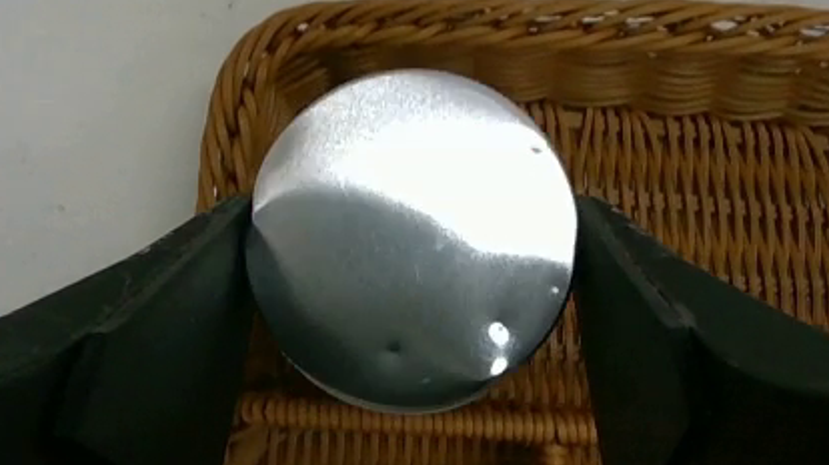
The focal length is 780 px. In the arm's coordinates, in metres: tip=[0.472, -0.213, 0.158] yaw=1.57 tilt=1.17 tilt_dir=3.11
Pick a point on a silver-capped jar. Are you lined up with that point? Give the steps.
Silver-capped jar: at (403, 177)
Going straight down, the gripper lands at: (415, 214)
Gap right in the picture: about -0.003 m
Gap up in the picture: about 0.002 m
Picture right, in the arm's axes = (cos(yaw), sin(yaw)) = (cos(1.57), sin(1.57)) = (0.001, 1.000)
Picture up, in the arm's axes = (-sin(yaw), cos(yaw)) = (-1.000, 0.001)
Move = gap right * picture right + gap up * picture up = -0.003 * (0.001, 1.000) + 0.002 * (-1.000, 0.001) = (-0.002, -0.003) m
New position = tip + move = (0.472, -0.213) + (-0.002, -0.003) = (0.470, -0.216) m
Distance to move = sqrt((-0.002)^2 + (-0.003)^2) = 0.004 m
Lined up (within 0.02 m)? 0.004 < 0.02, so yes
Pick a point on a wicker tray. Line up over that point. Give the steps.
Wicker tray: at (755, 45)
Going straight down, the gripper lands at: (415, 214)
Gap right in the picture: about 0.111 m
Gap up in the picture: about 0.068 m
Picture right, in the arm's axes = (cos(yaw), sin(yaw)) = (cos(1.57), sin(1.57)) = (0.001, 1.000)
Picture up, in the arm's axes = (-sin(yaw), cos(yaw)) = (-1.000, 0.001)
Move = gap right * picture right + gap up * picture up = 0.111 * (0.001, 1.000) + 0.068 * (-1.000, 0.001) = (-0.068, 0.111) m
New position = tip + move = (0.472, -0.213) + (-0.068, 0.111) = (0.404, -0.102) m
Distance to move = sqrt((-0.068)^2 + 0.111^2) = 0.130 m
Lined up before the move (within 0.02 m)? 0.130 >= 0.02, so no
